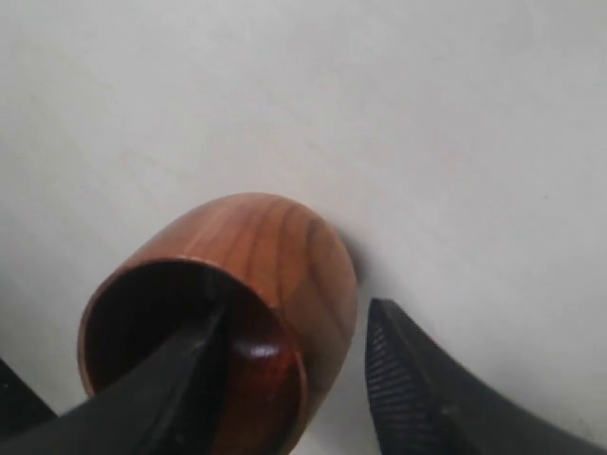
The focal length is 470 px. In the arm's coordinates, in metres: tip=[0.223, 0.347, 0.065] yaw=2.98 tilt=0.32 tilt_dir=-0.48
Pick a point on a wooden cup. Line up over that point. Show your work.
Wooden cup: pixel (258, 253)
Going straight down, the gripper lands at: (299, 332)
Error right in the image: about -0.012 m
Error up in the image: about 0.020 m
Image right, in the arm's axes = (cos(yaw), sin(yaw)) = (cos(2.98), sin(2.98)) = (-0.987, 0.161)
Image up, in the arm's axes = (-sin(yaw), cos(yaw)) = (-0.161, -0.987)
Move = error right * image right + error up * image up = -0.012 * (-0.987, 0.161) + 0.020 * (-0.161, -0.987) = (0.009, -0.022) m
New position = tip + move = (0.223, 0.347) + (0.009, -0.022) = (0.232, 0.325) m
Distance to move = sqrt(0.009^2 + (-0.022)^2) = 0.024 m
Lined up to begin with (within 0.02 m)? 0.024 >= 0.02, so no
